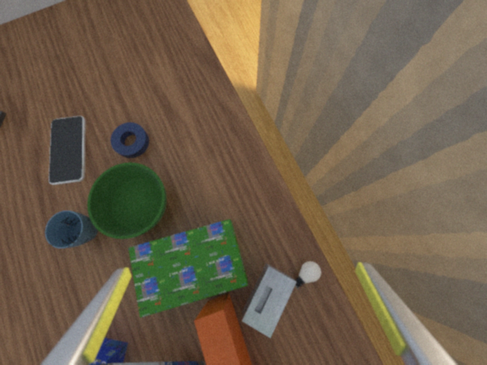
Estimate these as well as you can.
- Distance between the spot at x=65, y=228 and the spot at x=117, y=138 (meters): 0.192
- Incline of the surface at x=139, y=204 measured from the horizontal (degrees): 0
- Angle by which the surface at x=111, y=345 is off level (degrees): 90
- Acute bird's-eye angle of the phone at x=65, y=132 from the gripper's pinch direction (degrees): 83
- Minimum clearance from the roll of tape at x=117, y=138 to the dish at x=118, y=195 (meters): 0.036
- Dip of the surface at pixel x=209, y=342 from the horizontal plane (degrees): 0
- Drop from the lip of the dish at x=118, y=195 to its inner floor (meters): 0.046
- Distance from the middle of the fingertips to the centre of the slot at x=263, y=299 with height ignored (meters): 0.083
